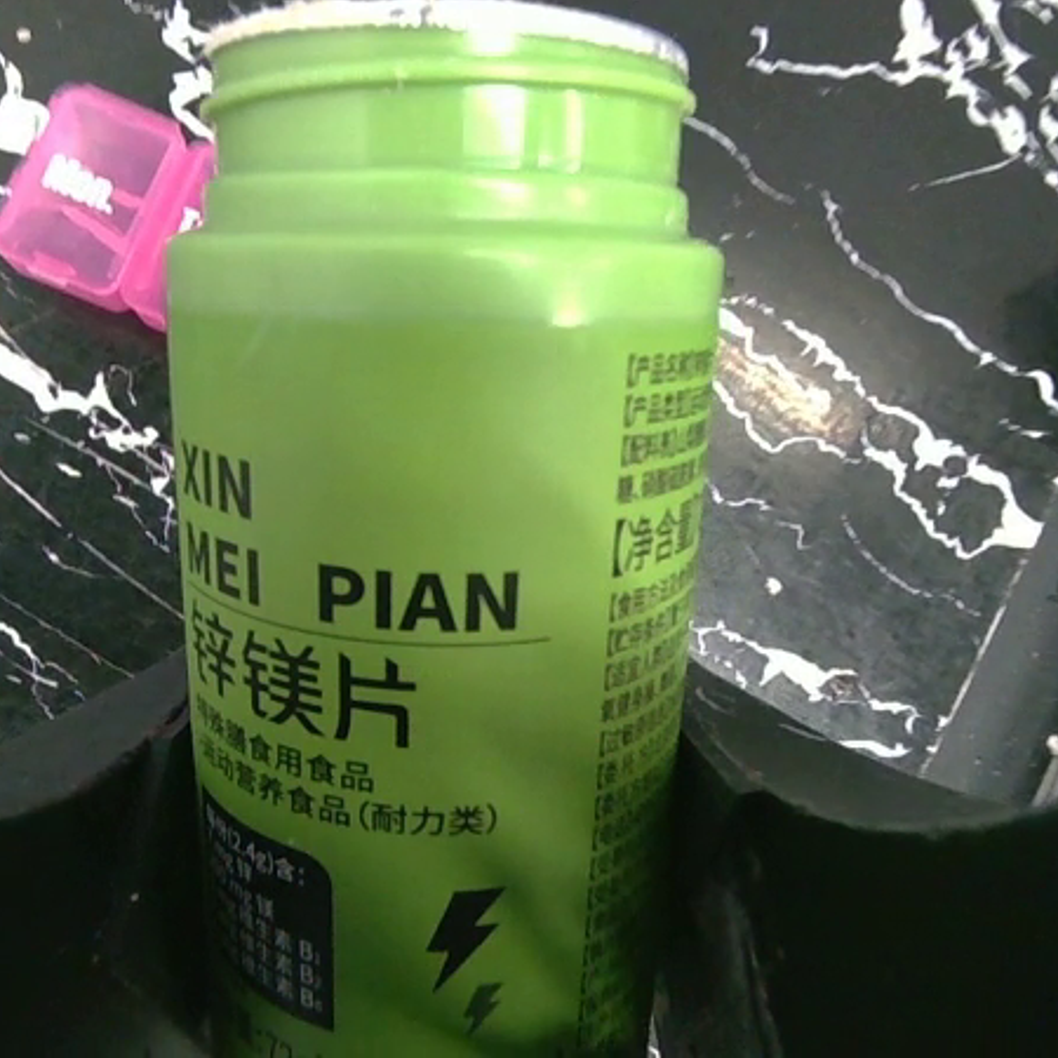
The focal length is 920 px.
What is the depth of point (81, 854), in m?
0.068
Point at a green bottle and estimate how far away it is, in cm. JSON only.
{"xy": [440, 311], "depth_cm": 6.1}
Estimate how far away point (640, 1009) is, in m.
0.092
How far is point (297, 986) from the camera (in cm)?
7.9
